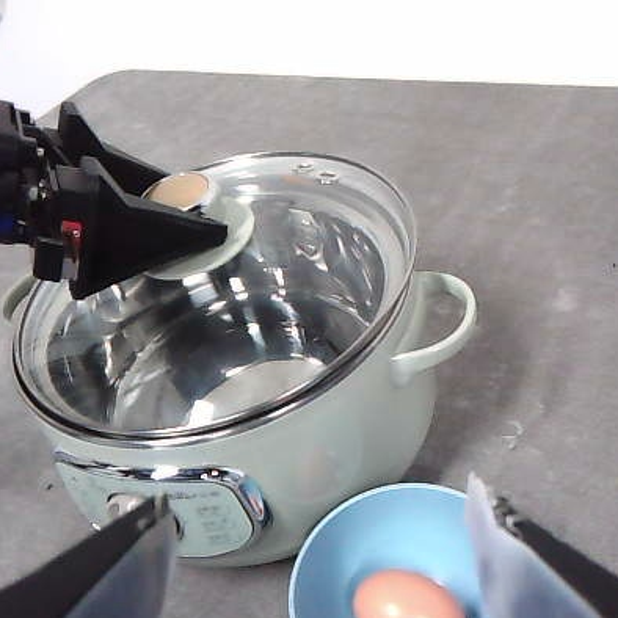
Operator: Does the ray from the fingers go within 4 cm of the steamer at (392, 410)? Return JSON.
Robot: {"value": false}
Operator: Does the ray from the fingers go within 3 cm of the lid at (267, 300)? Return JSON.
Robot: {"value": false}
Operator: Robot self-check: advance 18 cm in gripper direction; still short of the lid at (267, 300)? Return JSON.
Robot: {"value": true}
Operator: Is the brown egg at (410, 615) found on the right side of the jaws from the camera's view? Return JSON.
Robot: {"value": true}
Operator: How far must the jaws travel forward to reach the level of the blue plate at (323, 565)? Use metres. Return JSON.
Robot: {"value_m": 0.201}
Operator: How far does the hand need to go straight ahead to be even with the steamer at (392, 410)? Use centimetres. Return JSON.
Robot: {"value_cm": 24.0}
